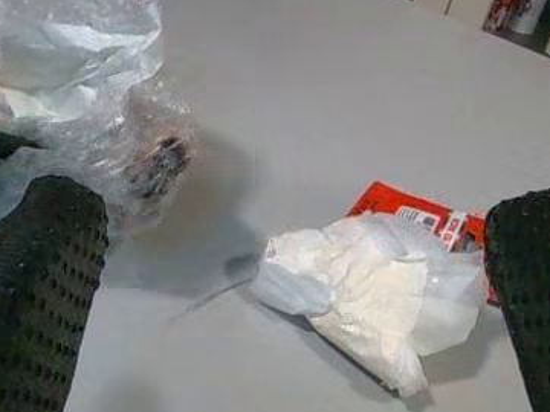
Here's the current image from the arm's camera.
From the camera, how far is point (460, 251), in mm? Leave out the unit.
261
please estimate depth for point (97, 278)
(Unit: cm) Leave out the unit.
9.3
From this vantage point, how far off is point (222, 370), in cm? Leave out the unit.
19.6
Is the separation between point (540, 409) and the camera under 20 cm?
yes
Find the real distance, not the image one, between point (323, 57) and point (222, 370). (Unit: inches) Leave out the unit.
11.0
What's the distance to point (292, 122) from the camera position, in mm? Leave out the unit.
335
